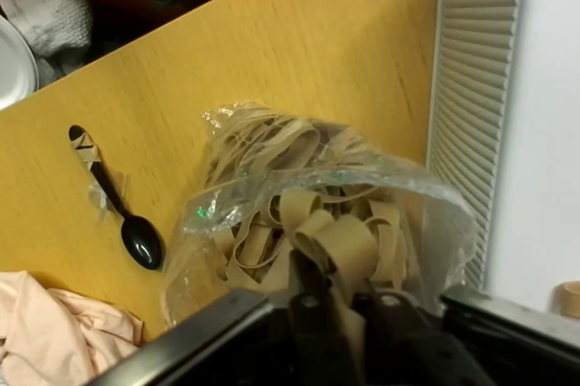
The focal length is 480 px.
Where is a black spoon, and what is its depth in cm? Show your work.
Location: (141, 239)
Edge pixels: (82, 128), (156, 269)
Apparent size = sqrt((156 - 82)^2 + (269 - 128)^2) = 159 px
Physical size: about 15.1 cm
Distance from the camera = focal length * physical size / apparent size = 480 * 15.1 / 159 = 45.6 cm
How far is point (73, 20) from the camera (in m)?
0.59
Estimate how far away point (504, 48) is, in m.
0.22
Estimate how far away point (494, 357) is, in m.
0.12
